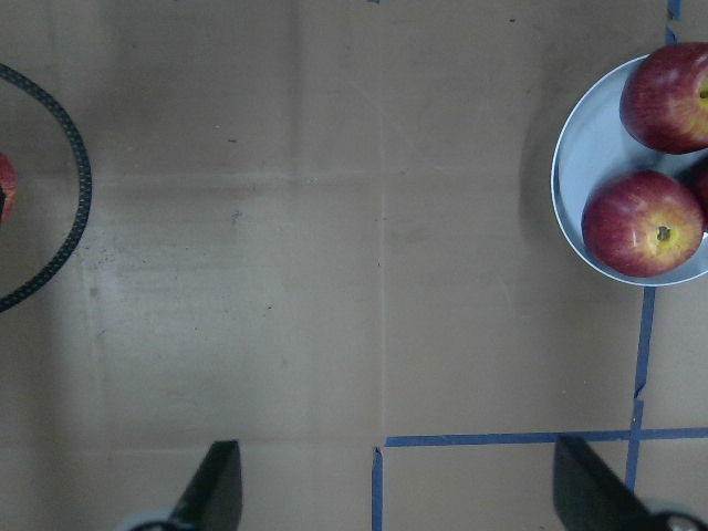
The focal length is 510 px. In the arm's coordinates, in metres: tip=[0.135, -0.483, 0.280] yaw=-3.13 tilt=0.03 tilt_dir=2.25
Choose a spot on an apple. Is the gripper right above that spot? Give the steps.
Apple: at (665, 93)
Spot straight below the gripper: (366, 292)
Offset right in the image ≈ 0.206 m
Offset up in the image ≈ 0.146 m
Image right, in the arm's axes = (cos(yaw), sin(yaw)) = (cos(-3.13), sin(-3.13)) = (-1.000, -0.012)
Image up, in the arm's axes = (-sin(yaw), cos(yaw)) = (0.012, -1.000)
Move = offset right * image right + offset up * image up = 0.206 * (-1.000, -0.012) + 0.146 * (0.012, -1.000) = (-0.204, -0.148) m
New position = tip + move = (0.135, -0.483) + (-0.204, -0.148) = (-0.069, -0.631) m
Length of the move = sqrt((-0.204)^2 + (-0.148)^2) = 0.252 m
Lined up (within 0.02 m)? 0.252 >= 0.02, so no
